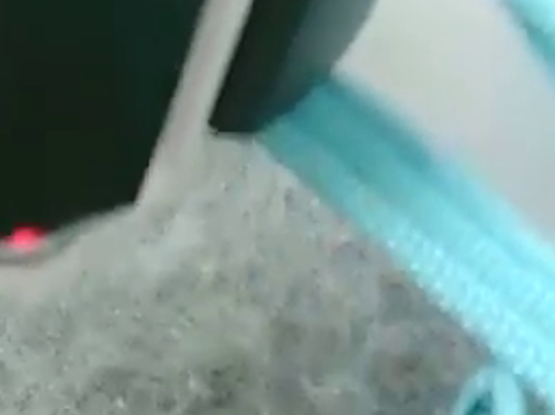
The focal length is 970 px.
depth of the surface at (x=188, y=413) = 21.5 cm.
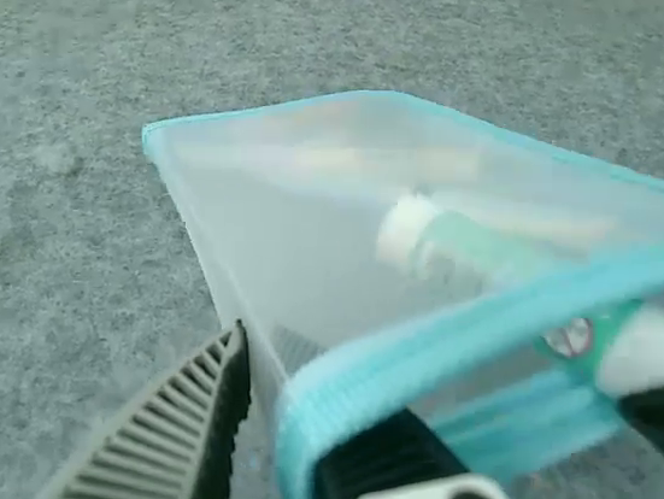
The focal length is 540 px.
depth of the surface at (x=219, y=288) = 18.0 cm.
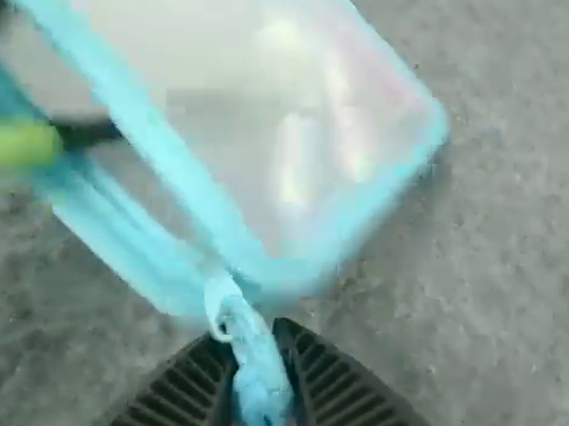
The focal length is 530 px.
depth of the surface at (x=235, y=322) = 11.7 cm.
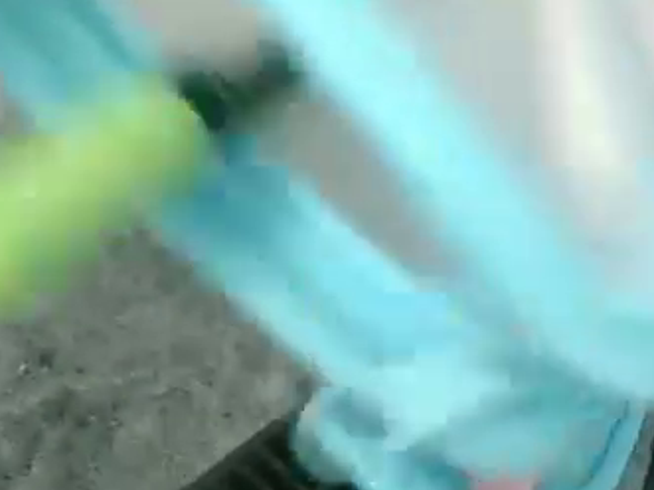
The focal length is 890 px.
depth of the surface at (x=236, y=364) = 20.4 cm.
